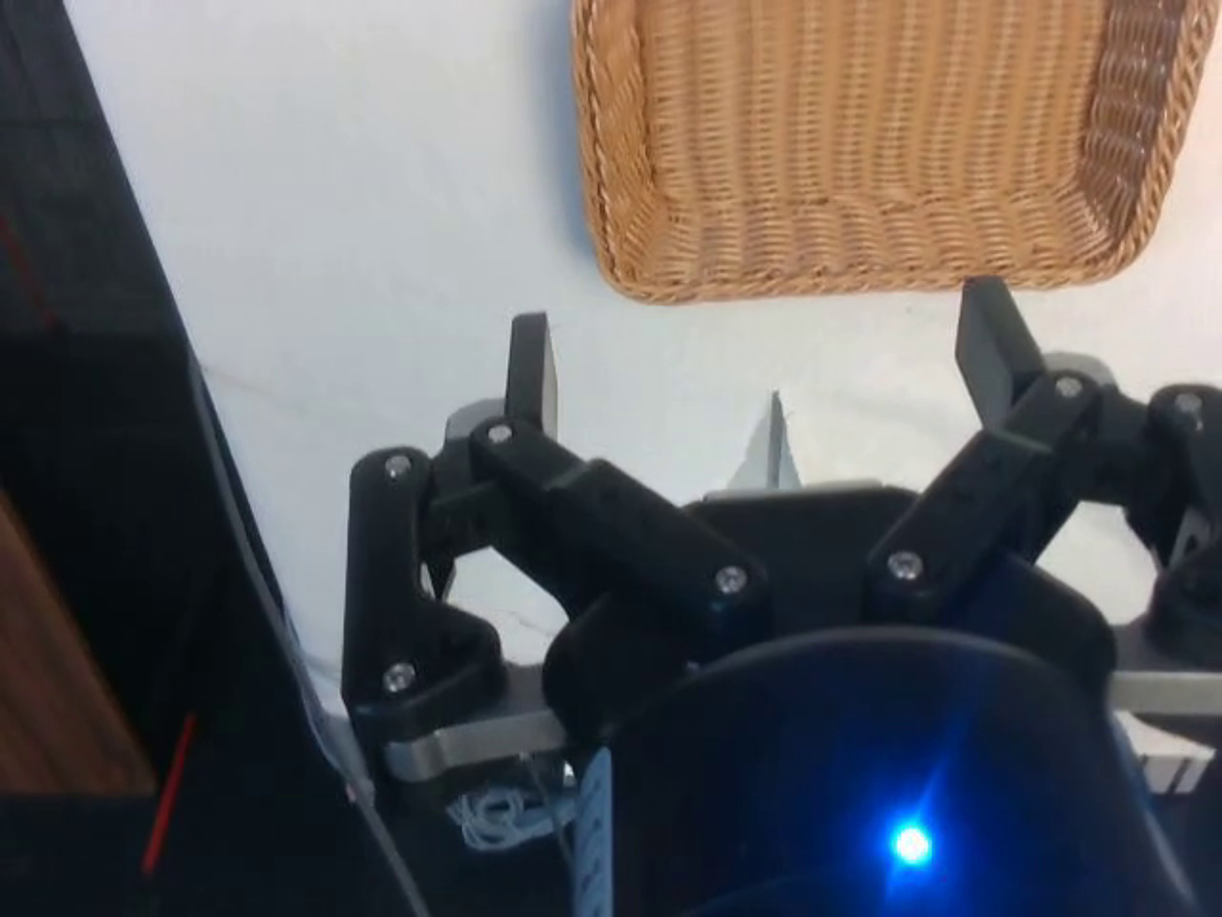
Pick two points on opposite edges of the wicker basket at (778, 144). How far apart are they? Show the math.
Physical size ~ 29.6 cm
Opposite edges: (583, 150), (1177, 150)
Size in the image = 1177 - 583 = 594 px
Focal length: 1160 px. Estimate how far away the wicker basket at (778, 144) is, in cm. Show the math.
Depth = focal length * physical size / size in the image = 1160 * 29.6 / 594 = 57.8 cm
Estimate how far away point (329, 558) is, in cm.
89.0
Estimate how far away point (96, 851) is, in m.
1.182
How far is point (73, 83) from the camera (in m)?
1.418
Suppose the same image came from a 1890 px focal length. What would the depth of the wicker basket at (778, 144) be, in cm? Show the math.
Depth = focal length * physical size / size in the image = 1890 * 29.6 / 594 = 94.2 cm
